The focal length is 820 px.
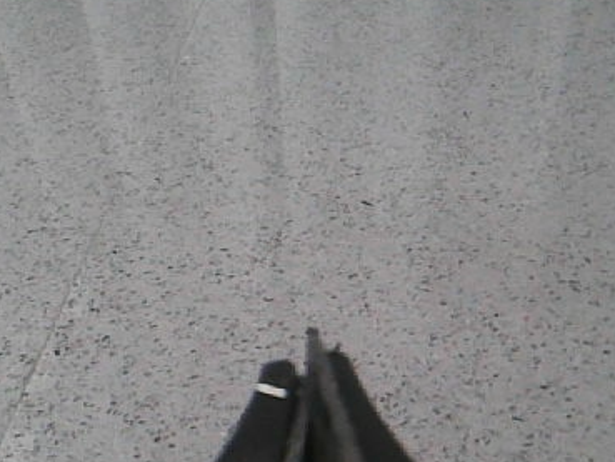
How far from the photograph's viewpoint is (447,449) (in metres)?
0.273

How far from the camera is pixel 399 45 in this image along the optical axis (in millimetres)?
517

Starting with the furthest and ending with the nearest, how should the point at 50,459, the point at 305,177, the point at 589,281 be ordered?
the point at 305,177 > the point at 589,281 > the point at 50,459

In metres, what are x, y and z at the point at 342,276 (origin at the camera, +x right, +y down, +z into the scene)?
(0.015, 0.019, 0.342)

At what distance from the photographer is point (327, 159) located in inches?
16.35

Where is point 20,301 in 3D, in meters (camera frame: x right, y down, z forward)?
(-0.118, 0.029, 0.340)

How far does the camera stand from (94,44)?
0.539 metres

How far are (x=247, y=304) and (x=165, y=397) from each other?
0.054 metres

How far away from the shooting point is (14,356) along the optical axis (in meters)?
0.314

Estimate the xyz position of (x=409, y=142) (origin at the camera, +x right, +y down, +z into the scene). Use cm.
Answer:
(5.3, -4.6, 42.5)

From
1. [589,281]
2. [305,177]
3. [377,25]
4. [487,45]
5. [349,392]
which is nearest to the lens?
[349,392]

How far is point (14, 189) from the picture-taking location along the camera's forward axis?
40.5 centimetres

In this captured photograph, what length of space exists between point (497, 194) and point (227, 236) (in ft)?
0.417

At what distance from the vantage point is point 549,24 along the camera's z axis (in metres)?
0.531

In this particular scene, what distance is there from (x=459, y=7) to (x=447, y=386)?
34.2cm

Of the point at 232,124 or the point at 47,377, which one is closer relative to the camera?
the point at 47,377

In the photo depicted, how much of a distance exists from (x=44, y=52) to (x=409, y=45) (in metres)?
0.236

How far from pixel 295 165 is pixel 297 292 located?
9.5 cm

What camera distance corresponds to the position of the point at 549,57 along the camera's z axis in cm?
49.4

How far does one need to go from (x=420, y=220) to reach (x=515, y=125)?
0.099 metres

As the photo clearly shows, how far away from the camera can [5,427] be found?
0.287 metres

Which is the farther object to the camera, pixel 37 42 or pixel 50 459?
pixel 37 42

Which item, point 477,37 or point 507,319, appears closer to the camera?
point 507,319
